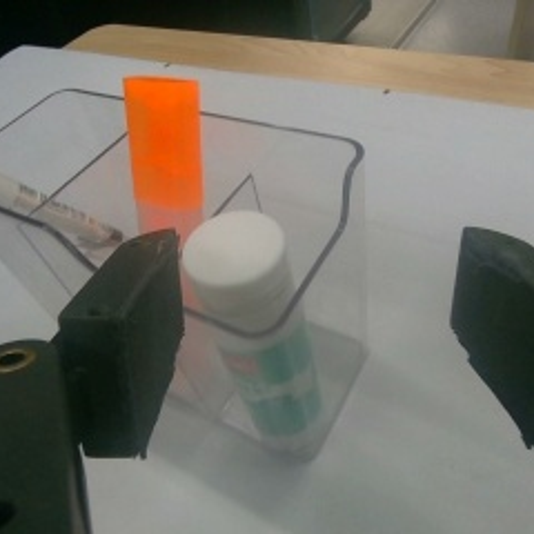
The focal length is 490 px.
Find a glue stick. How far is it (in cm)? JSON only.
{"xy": [236, 272], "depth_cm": 11.6}
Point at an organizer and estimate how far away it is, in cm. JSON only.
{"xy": [279, 172], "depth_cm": 15.7}
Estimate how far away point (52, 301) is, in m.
0.18
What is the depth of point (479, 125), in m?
0.30
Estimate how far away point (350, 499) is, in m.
0.17
